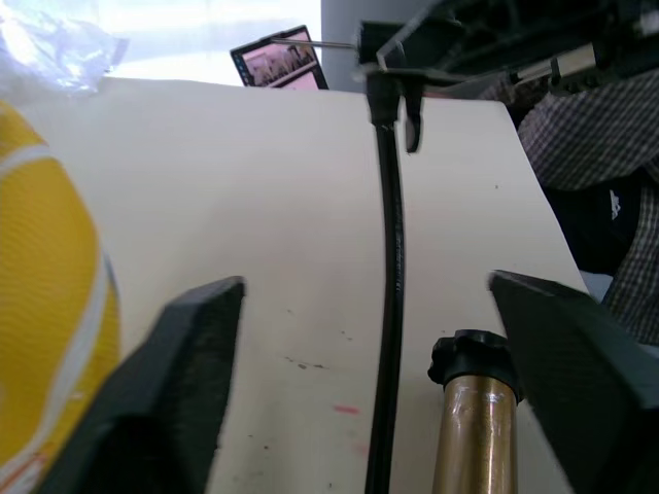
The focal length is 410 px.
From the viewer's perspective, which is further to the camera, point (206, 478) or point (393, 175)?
point (393, 175)

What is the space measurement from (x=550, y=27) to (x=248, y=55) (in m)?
0.727

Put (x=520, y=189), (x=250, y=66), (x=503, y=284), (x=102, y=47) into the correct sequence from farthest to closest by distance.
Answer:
1. (x=250, y=66)
2. (x=102, y=47)
3. (x=520, y=189)
4. (x=503, y=284)

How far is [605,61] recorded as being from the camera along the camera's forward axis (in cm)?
10.2

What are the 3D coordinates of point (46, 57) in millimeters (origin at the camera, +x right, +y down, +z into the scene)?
(-343, -235, 480)

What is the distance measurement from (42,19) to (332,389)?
1.986 ft

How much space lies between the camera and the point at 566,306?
73mm

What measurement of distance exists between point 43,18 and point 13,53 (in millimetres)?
76

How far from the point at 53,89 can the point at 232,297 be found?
536mm

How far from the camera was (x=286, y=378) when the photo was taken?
0.189 m

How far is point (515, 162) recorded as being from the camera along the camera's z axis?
400mm

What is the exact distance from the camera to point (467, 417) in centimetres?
14.8

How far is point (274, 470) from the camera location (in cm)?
15.8

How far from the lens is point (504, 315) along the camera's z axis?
9.8cm

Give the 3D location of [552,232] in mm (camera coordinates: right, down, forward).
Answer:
(161, -14, 291)

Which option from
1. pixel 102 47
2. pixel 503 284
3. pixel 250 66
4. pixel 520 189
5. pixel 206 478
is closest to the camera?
pixel 206 478

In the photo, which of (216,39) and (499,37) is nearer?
(499,37)

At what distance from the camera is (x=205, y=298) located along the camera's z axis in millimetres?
78

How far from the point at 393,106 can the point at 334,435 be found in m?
0.130

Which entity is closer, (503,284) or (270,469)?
(503,284)

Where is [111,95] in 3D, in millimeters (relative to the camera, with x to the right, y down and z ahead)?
(-276, -196, 502)

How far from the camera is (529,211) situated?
313 millimetres

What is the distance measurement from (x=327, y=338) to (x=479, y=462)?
9.3 cm
